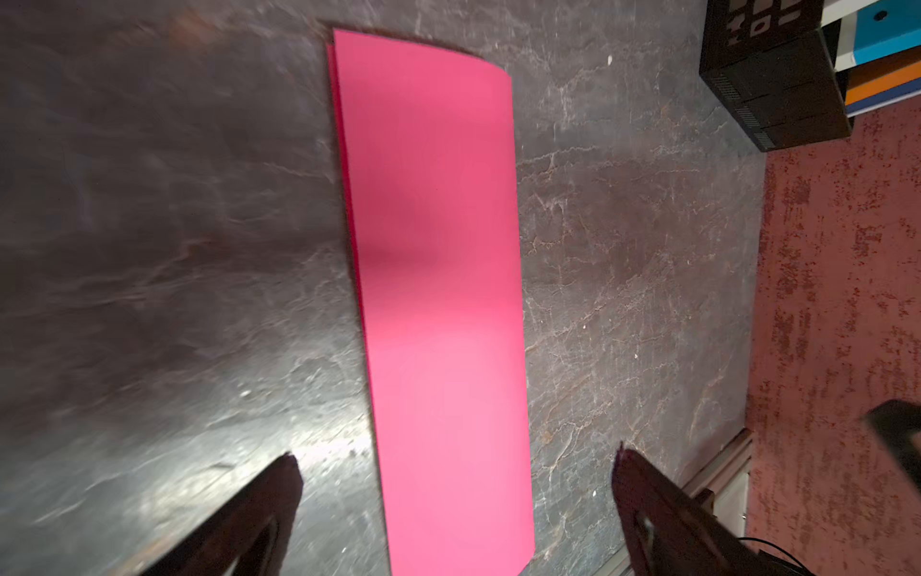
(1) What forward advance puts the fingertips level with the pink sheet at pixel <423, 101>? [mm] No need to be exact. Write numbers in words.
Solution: One hundred twenty-nine millimetres
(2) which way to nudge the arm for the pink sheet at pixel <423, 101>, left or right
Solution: Left
